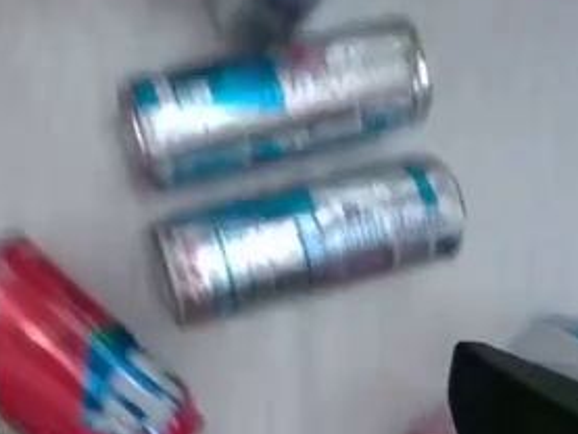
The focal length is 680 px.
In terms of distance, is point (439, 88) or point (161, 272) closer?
point (161, 272)

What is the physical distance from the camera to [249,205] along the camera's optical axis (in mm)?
307

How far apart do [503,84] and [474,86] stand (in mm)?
17

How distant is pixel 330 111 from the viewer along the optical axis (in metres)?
0.313

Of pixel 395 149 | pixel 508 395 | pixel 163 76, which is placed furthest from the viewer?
pixel 395 149

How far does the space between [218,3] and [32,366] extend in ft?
0.646

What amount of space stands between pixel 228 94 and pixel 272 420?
0.163 metres

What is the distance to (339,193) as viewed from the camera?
31.3cm

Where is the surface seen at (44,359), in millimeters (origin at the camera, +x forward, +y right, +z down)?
(254, -97, 57)

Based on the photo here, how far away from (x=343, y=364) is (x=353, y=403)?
2.1cm

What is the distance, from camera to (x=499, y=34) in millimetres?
398

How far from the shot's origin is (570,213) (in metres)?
0.397

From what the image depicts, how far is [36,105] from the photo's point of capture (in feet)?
1.074

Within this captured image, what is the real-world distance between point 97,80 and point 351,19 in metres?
0.137

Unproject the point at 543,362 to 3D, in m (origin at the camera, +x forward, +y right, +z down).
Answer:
(0.358, 0.123, 0.073)

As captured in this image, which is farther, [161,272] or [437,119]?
[437,119]

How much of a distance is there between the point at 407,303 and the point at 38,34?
23.4 centimetres

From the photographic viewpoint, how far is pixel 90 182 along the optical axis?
0.330 m

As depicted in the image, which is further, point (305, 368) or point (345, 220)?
point (305, 368)

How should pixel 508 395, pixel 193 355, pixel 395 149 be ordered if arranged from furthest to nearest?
pixel 395 149 → pixel 193 355 → pixel 508 395

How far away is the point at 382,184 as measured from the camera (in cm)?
31.8

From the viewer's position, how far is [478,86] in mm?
391

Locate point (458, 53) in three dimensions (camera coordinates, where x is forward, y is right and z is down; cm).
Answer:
(39.0, 8.6, -8.6)
